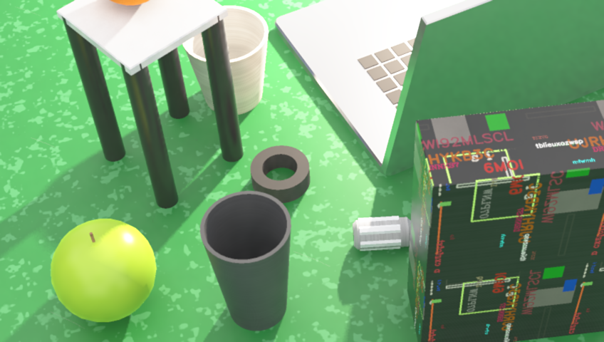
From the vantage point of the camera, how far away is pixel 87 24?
0.778 metres

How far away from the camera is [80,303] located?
75.1 centimetres

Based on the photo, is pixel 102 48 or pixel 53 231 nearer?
pixel 102 48

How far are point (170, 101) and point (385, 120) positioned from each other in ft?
0.679

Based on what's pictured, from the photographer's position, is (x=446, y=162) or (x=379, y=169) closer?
(x=446, y=162)

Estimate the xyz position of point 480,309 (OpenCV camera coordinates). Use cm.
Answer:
(13.3, 10.3, 72.3)

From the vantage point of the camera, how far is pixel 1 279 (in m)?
0.831

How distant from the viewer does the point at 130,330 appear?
2.591ft

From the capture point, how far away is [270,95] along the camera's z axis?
962 mm

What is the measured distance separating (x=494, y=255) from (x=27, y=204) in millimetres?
440

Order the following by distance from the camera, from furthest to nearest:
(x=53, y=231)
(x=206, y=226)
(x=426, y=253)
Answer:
(x=53, y=231)
(x=206, y=226)
(x=426, y=253)

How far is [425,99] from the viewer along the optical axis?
0.783m

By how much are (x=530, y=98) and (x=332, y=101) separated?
18.7 cm

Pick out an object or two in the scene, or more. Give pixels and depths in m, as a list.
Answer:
- cup (249,238): 0.773 m

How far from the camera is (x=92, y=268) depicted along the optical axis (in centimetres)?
74.4

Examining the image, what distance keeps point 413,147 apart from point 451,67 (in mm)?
117

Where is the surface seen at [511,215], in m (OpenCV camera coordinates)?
(0.139, 0.029, 0.641)

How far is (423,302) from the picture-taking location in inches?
27.99
